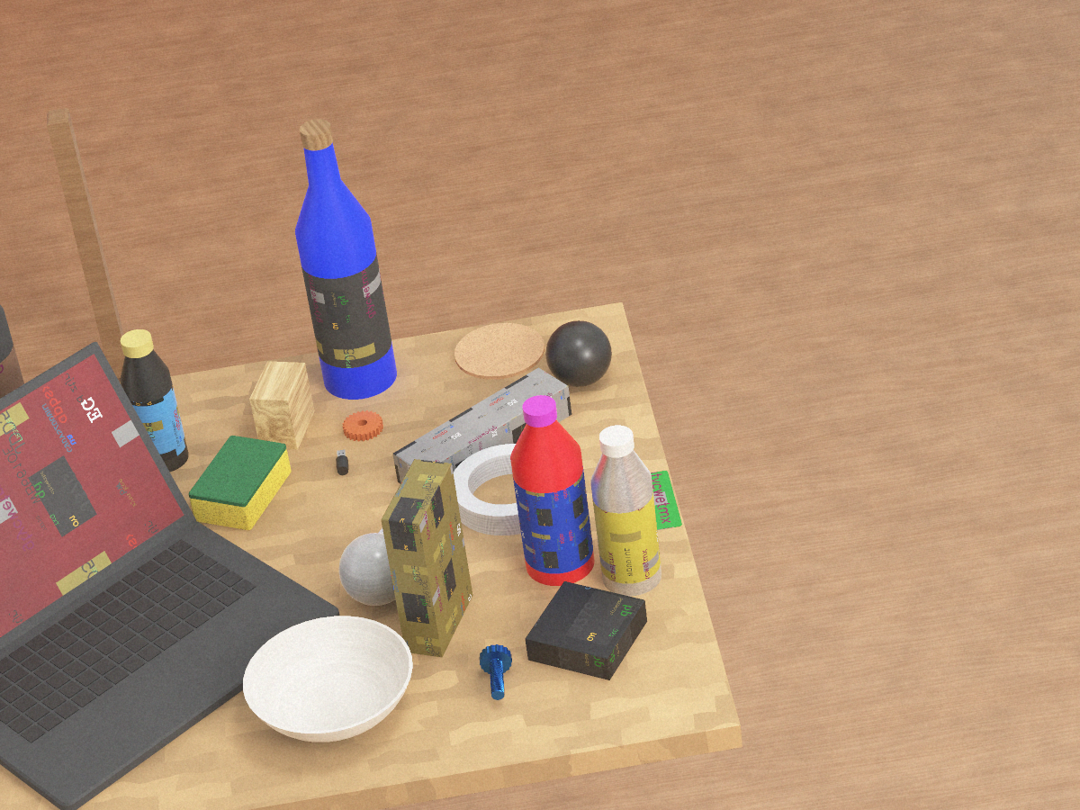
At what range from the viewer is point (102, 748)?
2.371 metres

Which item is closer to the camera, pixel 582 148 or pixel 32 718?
pixel 32 718

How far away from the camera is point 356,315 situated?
2.701 metres

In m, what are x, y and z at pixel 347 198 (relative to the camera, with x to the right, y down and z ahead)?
(-0.188, -0.202, 2.651)

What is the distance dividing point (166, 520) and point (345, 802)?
0.406 meters

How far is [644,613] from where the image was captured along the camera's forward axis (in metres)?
2.435

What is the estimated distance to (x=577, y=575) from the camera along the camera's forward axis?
2.496 metres

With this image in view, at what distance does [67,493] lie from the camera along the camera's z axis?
100.08 inches

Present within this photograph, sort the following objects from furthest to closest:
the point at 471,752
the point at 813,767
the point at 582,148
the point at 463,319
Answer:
the point at 582,148 → the point at 463,319 → the point at 813,767 → the point at 471,752

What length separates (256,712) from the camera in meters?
2.341

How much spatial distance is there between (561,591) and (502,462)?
8.62 inches

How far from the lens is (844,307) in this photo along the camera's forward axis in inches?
159.18

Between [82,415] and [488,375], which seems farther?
[488,375]

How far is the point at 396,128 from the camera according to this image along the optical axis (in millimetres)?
4595

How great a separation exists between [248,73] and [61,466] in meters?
2.350

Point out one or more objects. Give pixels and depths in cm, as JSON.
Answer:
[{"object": "bottle", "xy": [551, 498], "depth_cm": 243.4}, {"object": "gear", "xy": [363, 426], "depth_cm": 271.1}]

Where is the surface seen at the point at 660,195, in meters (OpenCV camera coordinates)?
(0.192, -0.335, 4.340)

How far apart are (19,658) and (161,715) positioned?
0.168m
